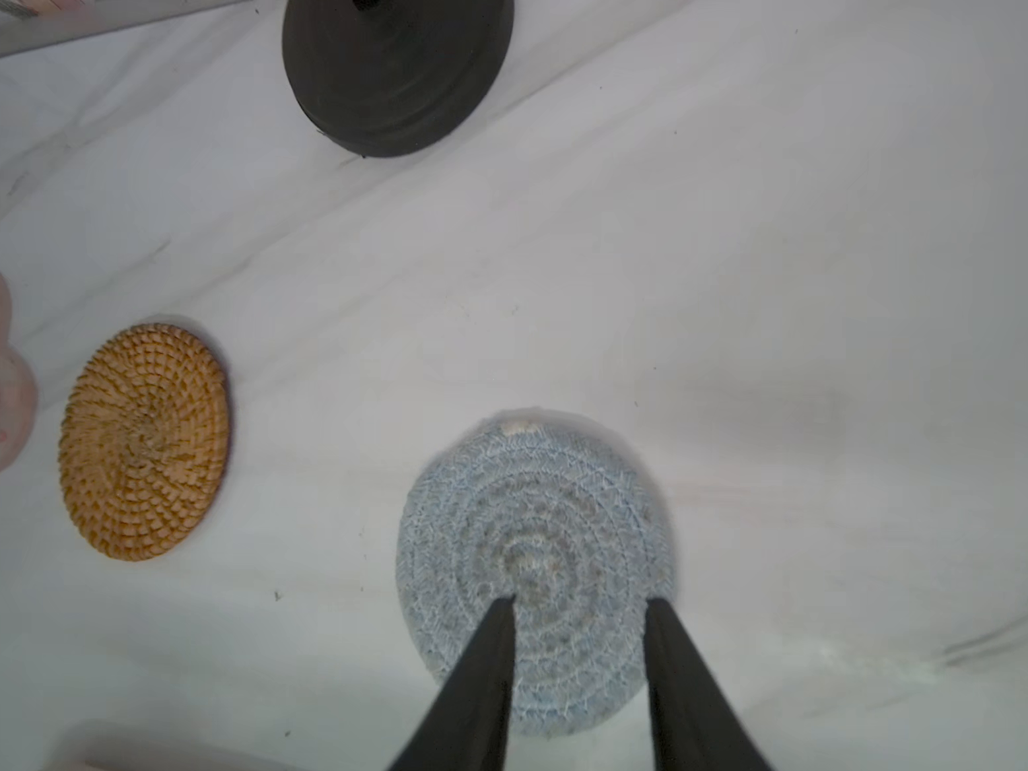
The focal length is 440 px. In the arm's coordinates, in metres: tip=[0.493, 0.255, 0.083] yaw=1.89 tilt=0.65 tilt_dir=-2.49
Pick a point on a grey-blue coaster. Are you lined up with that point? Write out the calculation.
Grey-blue coaster: at (533, 518)
Where the gripper would land if it went straight down: (617, 550)
Error right in the image ≈ -0.033 m
Error up in the image ≈ 0.010 m
Image right, in the arm's axes = (cos(yaw), sin(yaw)) = (cos(1.89), sin(1.89)) = (-0.314, 0.949)
Image up, in the arm's axes = (-sin(yaw), cos(yaw)) = (-0.949, -0.314)
Move = error right × image right + error up × image up = -0.033 × (-0.314, 0.949) + 0.010 × (-0.949, -0.314) = (0.001, -0.034) m
Target = tip + move = (0.493, 0.255) + (0.001, -0.034) = (0.494, 0.221) m
Distance to move = √(0.001² + (-0.034)²) = 0.034 m
Lined up (within 0.02 m)? 0.034 ≥ 0.02, so no
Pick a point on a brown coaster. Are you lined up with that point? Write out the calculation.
Brown coaster: at (145, 414)
Where the gripper would land if it went straight down: (617, 550)
Error right in the image ≈ -0.231 m
Error up in the image ≈ 0.049 m
Image right, in the arm's axes = (cos(yaw), sin(yaw)) = (cos(1.89), sin(1.89)) = (-0.314, 0.949)
Image up, in the arm's axes = (-sin(yaw), cos(yaw)) = (-0.949, -0.314)
Move = error right × image right + error up × image up = -0.231 × (-0.314, 0.949) + 0.049 × (-0.949, -0.314) = (0.026, -0.235) m
Target = tip + move = (0.493, 0.255) + (0.026, -0.235) = (0.519, 0.020) m
Distance to move = √(0.026² + (-0.235)²) = 0.236 m
Lined up (within 0.02 m)? 0.236 ≥ 0.02, so no
